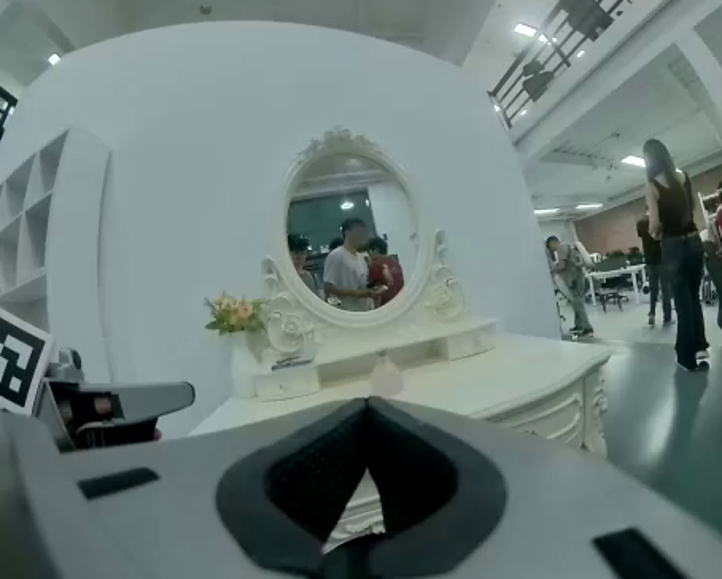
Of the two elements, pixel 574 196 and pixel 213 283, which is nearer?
pixel 213 283

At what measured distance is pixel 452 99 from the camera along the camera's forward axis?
88.5cm

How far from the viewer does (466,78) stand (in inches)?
36.21

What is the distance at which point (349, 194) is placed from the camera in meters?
0.816

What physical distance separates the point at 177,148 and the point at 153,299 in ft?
1.878

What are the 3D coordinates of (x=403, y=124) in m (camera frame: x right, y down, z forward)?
(0.164, -0.655, 0.831)

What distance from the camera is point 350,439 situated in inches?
3.60

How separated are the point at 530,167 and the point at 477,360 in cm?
349.2

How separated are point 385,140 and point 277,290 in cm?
67.1

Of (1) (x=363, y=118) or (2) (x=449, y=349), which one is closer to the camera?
(2) (x=449, y=349)

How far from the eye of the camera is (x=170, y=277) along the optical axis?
0.684 m

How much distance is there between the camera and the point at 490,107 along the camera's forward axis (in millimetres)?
919

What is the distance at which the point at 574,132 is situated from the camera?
1.871 m

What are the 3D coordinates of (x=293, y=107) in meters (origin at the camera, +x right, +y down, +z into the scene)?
(-0.268, -0.705, 0.781)

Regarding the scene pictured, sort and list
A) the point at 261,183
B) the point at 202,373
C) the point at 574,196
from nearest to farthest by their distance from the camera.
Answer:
1. the point at 202,373
2. the point at 261,183
3. the point at 574,196

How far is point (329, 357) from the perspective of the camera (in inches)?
25.36

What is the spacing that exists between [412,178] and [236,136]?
675mm

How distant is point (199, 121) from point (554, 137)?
3.307 m

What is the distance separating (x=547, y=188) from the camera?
10.332 ft

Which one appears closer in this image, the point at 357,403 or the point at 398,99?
the point at 357,403

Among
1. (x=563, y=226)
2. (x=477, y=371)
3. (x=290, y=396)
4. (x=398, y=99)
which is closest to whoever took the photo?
(x=477, y=371)

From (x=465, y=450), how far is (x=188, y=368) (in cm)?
86.8

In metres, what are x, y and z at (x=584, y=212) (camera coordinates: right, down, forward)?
(4.768, -1.632, 3.834)
